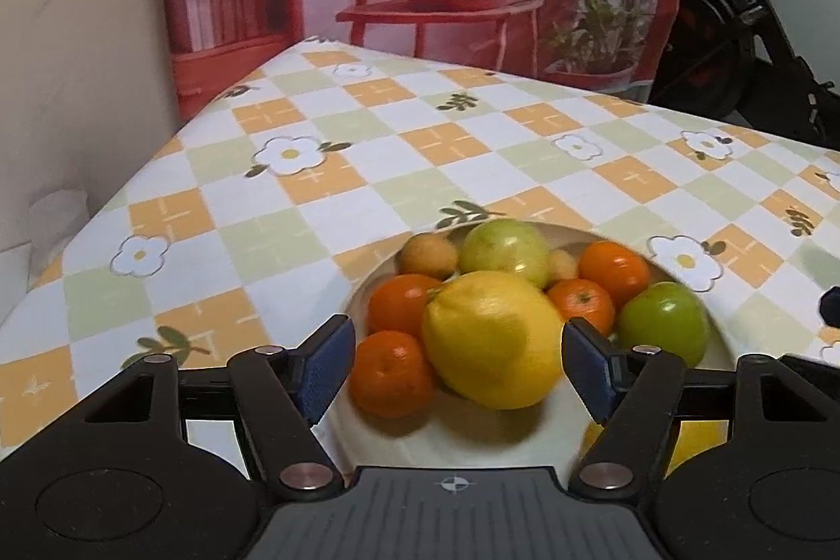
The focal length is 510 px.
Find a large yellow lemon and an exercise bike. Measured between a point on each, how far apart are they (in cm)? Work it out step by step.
Large yellow lemon: pixel (490, 331), depth ~ 18.9 cm
Exercise bike: pixel (713, 73), depth ~ 131.0 cm
Difference across the image ~ 84.7 cm
Depth difference = 131.0 - 18.9 = 112.1 cm
Straight-line distance = sqrt(difference across the image**2 + depth difference**2) = sqrt(84.7**2 + 112.1**2) = 140.5 cm
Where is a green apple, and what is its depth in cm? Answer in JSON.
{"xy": [668, 316], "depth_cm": 22.1}
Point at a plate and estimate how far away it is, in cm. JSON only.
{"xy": [456, 432], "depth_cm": 20.9}
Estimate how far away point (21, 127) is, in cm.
77.0
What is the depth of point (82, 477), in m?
0.05
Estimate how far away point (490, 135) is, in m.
0.43
